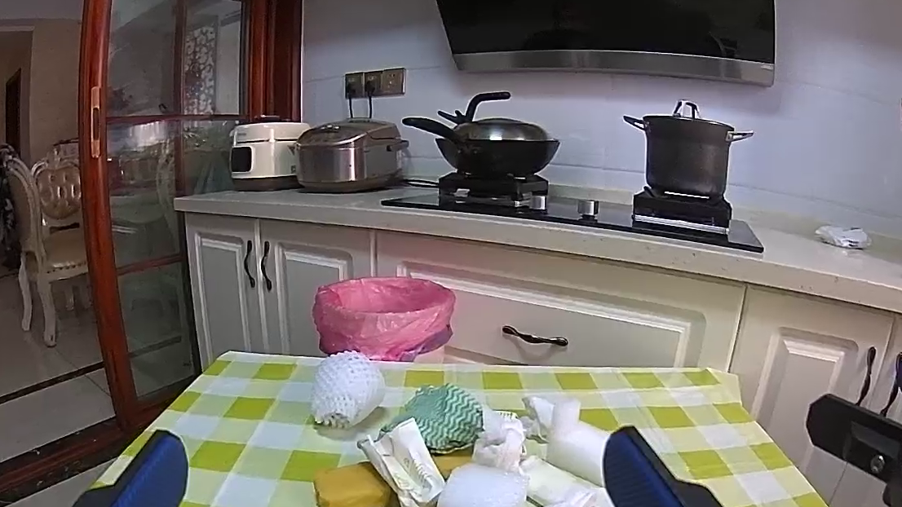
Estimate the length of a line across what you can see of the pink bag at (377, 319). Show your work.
Physical span ≈ 23.3 cm
Endpoints: (313, 319), (450, 319)
Span in pixels = 450 − 313 = 137 px
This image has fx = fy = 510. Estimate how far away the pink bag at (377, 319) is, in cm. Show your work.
Distance = focal length × physical span / span in pixels = 510 × 23.3 / 137 = 86.7 cm
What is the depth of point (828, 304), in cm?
58.3
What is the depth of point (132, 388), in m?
1.55
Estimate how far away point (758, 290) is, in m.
0.66
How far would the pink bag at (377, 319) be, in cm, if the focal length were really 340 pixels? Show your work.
Distance = focal length × physical span / span in pixels = 340 × 23.3 / 137 = 57.8 cm
